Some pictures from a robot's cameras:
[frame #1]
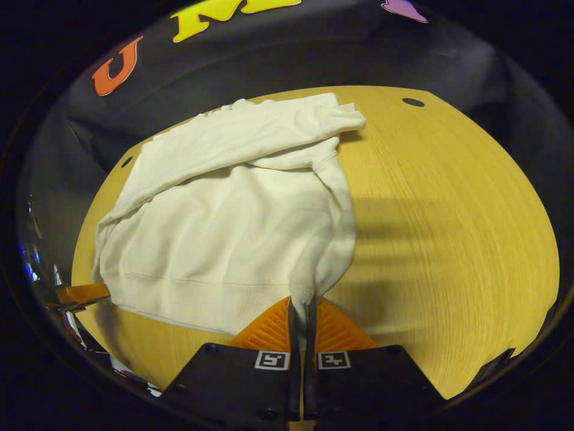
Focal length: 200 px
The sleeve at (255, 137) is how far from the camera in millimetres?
249 millimetres
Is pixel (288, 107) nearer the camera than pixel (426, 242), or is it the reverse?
pixel (426, 242)
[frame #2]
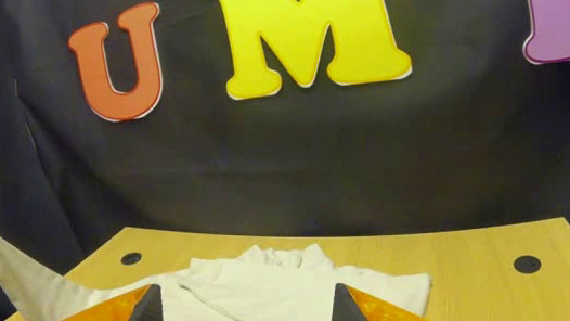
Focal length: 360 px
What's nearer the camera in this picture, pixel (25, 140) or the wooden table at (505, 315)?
the wooden table at (505, 315)
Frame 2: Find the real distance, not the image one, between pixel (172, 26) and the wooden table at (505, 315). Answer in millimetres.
883 millimetres
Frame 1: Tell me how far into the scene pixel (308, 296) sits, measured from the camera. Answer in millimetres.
129 millimetres
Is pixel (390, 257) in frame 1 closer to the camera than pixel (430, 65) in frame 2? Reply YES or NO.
YES
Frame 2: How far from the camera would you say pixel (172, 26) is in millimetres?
682 millimetres
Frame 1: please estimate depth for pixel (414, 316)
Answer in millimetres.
110 millimetres
